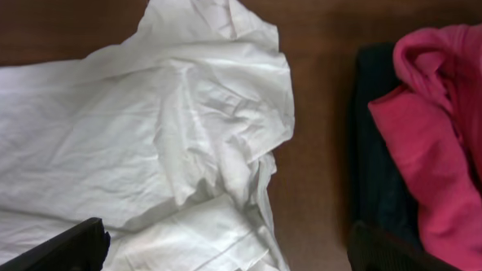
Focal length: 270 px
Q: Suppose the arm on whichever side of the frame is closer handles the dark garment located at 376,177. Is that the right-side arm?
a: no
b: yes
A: b
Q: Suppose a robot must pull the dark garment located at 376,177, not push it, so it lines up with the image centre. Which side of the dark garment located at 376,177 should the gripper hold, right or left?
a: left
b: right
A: a
